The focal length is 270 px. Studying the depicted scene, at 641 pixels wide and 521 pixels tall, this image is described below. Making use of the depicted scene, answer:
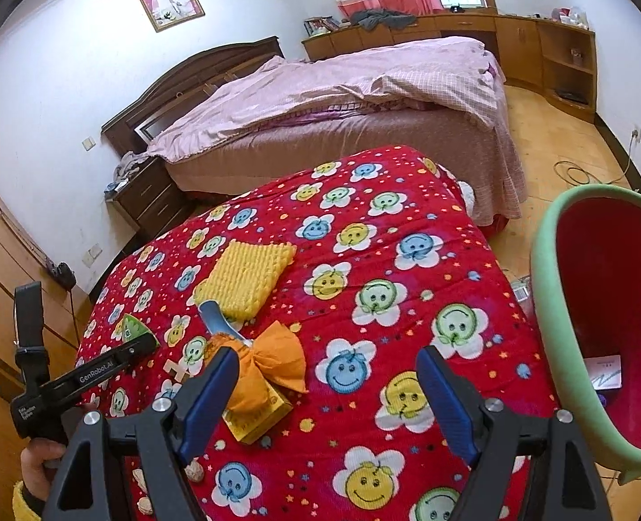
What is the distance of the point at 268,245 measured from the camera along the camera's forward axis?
0.277 m

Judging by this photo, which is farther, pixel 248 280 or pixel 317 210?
pixel 317 210

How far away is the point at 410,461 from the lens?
0.109 metres

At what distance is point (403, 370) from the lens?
5.76 inches

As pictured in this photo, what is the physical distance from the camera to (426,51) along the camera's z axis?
1.095 metres

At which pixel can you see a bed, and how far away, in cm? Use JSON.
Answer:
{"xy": [348, 115], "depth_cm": 78.8}

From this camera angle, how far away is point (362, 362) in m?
0.160

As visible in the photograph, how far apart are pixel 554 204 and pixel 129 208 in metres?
1.952

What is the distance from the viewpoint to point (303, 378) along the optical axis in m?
0.160

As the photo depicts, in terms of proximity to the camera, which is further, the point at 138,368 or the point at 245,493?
the point at 138,368

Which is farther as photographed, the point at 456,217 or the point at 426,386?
the point at 456,217

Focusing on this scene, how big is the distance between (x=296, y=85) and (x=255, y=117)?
0.463m

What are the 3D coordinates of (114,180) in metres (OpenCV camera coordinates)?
(-1.450, -0.590, 1.470)

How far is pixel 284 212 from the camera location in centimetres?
30.9

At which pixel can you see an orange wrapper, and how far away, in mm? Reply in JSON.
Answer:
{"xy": [272, 364], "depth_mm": 154}

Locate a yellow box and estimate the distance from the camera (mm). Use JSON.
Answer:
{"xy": [259, 418], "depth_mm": 140}

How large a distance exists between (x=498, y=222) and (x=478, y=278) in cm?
73.0

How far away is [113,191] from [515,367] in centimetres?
209.4

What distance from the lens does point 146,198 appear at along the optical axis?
1.526 m

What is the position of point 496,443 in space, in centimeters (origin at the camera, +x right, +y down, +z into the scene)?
(4.8, 4.9, 5.0)
